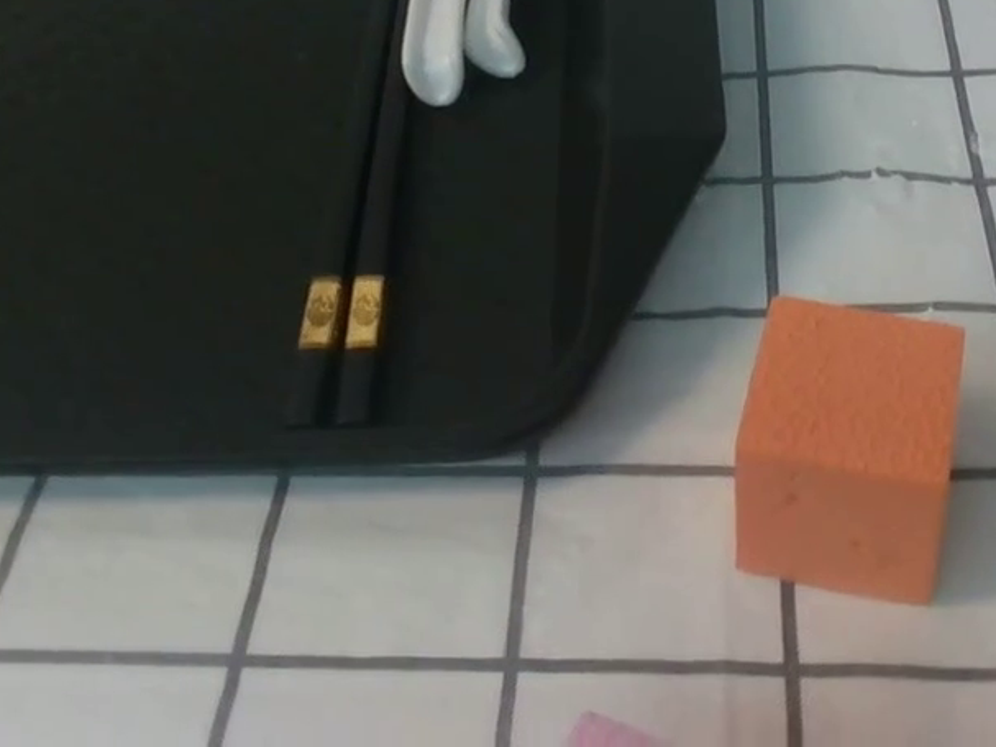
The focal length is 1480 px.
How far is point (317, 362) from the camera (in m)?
0.302
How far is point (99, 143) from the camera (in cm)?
36.4
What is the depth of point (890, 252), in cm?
32.3
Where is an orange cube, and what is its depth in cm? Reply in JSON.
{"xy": [847, 444], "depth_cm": 24.4}
